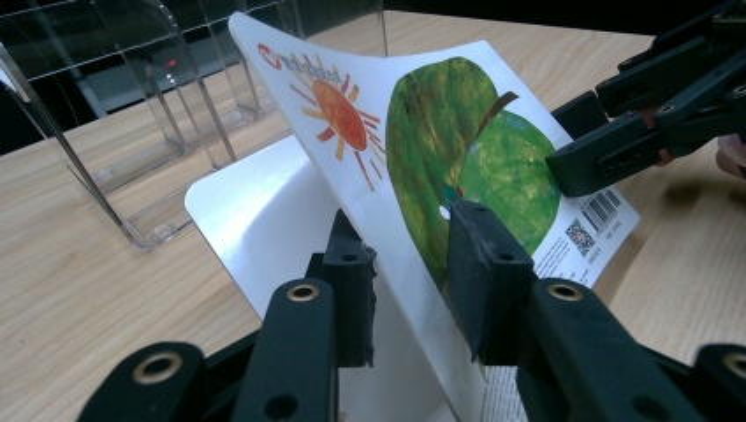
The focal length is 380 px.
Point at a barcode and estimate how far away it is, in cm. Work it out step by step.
Position in the image: (599, 210)
Edge pixels: (593, 199), (612, 221)
Size in pixels = √((612 - 593)² + (221 - 199)²) = 29 px
Real size ≈ 1.5 cm
Depth = focal length × real size / size in pixels = 380 × 1.5 / 29 = 19.7 cm
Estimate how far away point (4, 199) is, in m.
0.320
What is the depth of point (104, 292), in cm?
22.3
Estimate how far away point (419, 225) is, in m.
0.107
